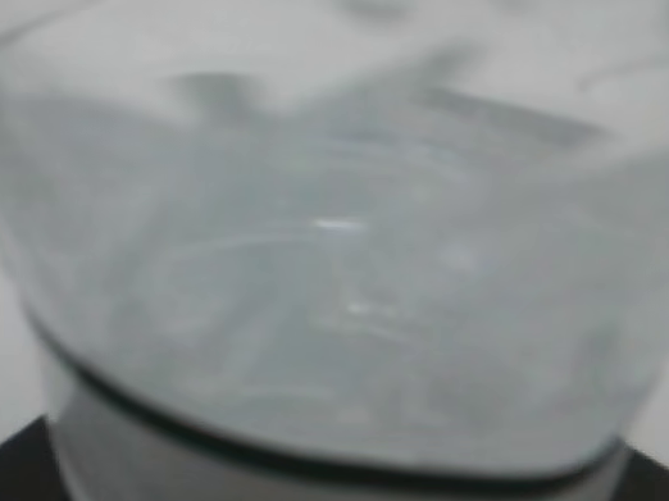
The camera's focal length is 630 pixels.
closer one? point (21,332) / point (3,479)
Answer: point (3,479)
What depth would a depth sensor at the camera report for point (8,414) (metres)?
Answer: 0.190 meters
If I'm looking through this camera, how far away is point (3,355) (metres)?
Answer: 0.207 meters
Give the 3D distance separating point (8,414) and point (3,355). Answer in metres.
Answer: 0.025 meters
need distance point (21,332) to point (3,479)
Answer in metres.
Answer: 0.163 meters
